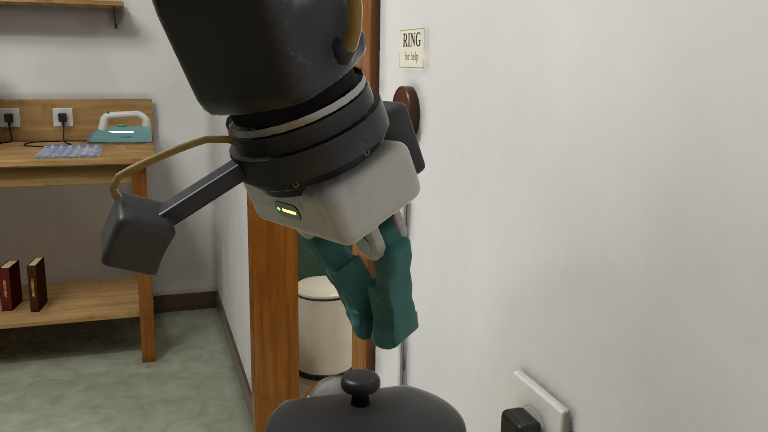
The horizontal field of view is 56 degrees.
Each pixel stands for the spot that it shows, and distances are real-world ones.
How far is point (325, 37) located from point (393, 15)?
2.296 feet

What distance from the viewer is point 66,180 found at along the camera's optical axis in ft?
9.251

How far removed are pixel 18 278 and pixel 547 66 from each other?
3.042 metres

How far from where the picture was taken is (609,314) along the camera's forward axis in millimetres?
531

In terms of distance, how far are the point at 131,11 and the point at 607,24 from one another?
3.223 meters

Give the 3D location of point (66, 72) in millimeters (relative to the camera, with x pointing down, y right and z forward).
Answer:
(-657, -1453, 3307)

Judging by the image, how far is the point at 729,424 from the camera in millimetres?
424

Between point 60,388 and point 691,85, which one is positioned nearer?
point 691,85

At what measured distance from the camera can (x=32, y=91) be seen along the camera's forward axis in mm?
3280

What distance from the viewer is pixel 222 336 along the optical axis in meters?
3.358

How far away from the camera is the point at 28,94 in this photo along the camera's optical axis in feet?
10.751

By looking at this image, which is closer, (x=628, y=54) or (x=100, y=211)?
(x=628, y=54)

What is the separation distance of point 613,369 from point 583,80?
217 mm

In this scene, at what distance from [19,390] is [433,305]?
8.136 ft

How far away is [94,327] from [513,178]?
126.46 inches

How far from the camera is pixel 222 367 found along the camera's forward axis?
3.022 m

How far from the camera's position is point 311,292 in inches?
112.08

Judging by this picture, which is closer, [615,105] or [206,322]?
[615,105]

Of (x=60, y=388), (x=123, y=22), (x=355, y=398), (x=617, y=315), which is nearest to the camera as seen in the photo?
(x=355, y=398)

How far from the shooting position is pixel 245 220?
2.526 metres

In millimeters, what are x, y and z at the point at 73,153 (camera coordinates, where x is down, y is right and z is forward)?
(-249, -1239, 2882)

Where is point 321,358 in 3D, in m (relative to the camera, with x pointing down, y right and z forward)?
(0.569, -0.250, 2.887)

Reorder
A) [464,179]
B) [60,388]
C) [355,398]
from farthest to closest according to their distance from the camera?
[60,388] > [464,179] > [355,398]
